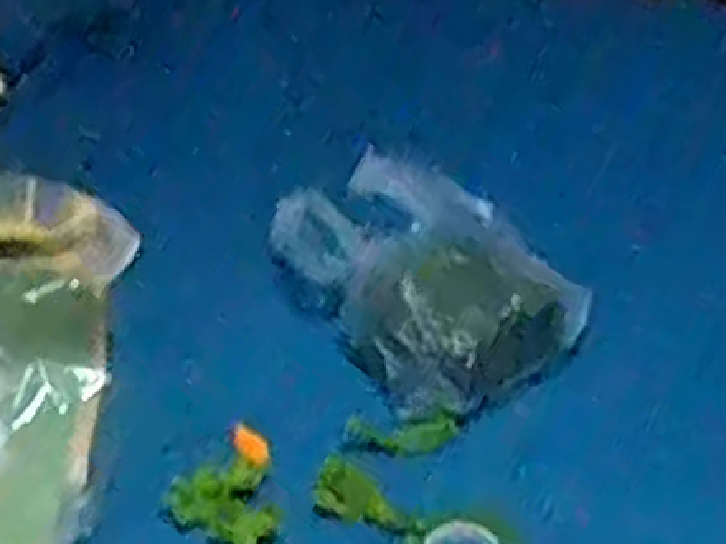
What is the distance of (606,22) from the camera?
24.01 inches

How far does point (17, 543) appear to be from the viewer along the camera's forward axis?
0.734 m

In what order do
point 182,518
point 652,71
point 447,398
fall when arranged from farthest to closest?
point 447,398, point 182,518, point 652,71

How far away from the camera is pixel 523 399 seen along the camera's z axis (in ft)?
2.560

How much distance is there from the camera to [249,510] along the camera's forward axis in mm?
743

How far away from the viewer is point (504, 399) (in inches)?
31.00

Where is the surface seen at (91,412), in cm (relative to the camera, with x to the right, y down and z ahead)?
(-18.9, 9.9, 82.8)

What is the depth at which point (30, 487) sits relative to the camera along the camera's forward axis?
0.754 metres

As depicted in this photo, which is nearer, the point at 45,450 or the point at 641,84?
the point at 641,84

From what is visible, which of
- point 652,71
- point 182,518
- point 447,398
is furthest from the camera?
point 447,398

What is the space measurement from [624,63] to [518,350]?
0.238 m

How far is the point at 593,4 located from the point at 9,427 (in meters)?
0.486

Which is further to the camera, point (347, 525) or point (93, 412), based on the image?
point (93, 412)

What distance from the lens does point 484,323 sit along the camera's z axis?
2.619 ft

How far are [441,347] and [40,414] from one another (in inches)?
10.84

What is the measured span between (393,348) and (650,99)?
304mm

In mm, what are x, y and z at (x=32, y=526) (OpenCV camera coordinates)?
(-206, 159, 740)

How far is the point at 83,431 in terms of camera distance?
2.669 feet

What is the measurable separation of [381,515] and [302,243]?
0.231 meters

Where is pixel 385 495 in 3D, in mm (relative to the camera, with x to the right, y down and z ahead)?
(15, 144, 756)

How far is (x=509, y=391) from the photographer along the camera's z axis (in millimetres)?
784

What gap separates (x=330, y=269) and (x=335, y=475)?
0.580 feet
